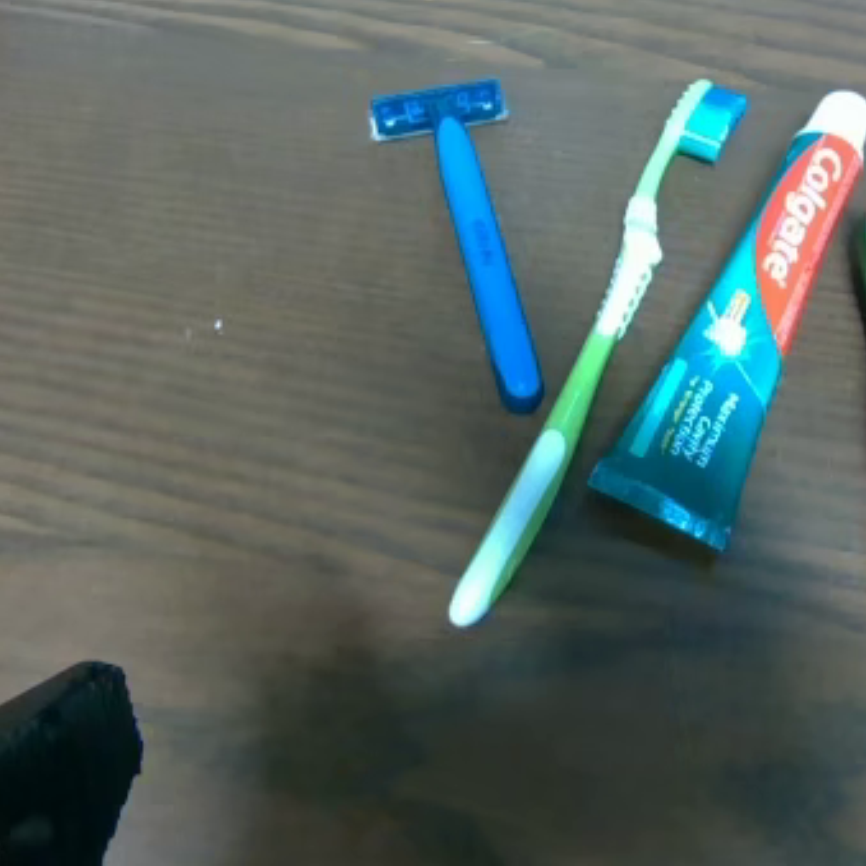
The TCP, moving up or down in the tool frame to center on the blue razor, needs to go four centimetres up.
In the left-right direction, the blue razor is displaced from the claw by two centimetres to the left.
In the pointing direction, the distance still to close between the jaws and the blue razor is twenty centimetres.
